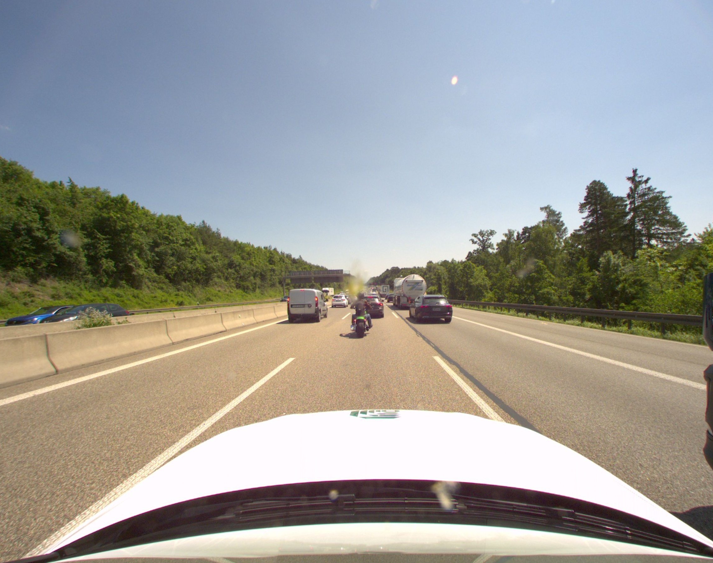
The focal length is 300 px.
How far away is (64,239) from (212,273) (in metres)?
31.7

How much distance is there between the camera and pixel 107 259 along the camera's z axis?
4497 centimetres

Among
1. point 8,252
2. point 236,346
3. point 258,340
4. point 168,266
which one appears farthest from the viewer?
point 168,266

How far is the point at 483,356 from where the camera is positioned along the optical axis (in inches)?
276

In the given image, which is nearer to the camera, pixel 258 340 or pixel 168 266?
pixel 258 340

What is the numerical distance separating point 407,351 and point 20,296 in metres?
40.4

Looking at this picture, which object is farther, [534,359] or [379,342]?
[379,342]

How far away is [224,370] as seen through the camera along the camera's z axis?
6.37 meters

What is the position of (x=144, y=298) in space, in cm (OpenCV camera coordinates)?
(-3065, 252, 4619)

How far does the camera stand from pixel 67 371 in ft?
21.9

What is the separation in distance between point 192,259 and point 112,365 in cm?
6238

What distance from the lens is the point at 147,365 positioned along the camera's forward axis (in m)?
7.20

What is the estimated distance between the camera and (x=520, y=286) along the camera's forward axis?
44161 millimetres

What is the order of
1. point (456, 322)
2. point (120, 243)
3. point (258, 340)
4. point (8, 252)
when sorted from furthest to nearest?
point (120, 243) → point (8, 252) → point (456, 322) → point (258, 340)

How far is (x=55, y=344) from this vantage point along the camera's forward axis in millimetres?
6658

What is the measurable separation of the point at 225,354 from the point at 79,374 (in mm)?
2833

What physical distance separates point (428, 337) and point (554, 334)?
4.53 meters

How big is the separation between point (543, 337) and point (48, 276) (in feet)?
166

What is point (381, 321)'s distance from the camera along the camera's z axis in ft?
56.2

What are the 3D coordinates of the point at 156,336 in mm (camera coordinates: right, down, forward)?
(-6027, 1666, 9533)

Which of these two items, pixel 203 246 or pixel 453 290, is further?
pixel 453 290

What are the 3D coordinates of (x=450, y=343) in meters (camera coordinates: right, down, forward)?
(2.93, 1.87, 9.14)

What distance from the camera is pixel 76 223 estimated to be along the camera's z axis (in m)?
43.2
